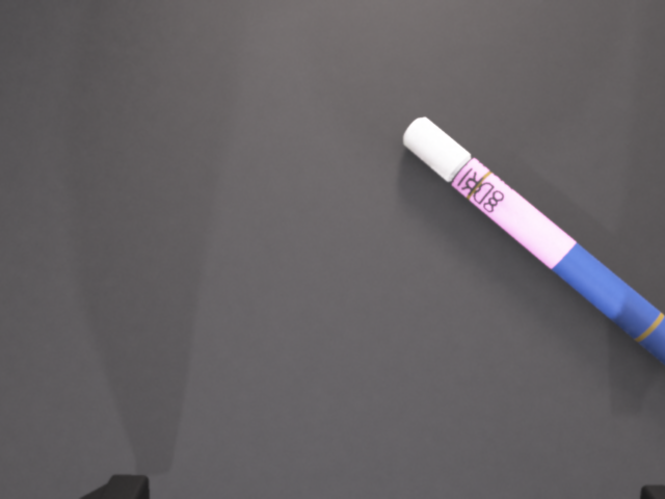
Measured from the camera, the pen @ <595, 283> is 0.145 meters away.
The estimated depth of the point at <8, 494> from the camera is 0.127 meters.
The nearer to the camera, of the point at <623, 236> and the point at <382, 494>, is the point at <382, 494>.
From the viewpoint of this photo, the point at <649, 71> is 0.177 meters away.
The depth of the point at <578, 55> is 0.177 meters.
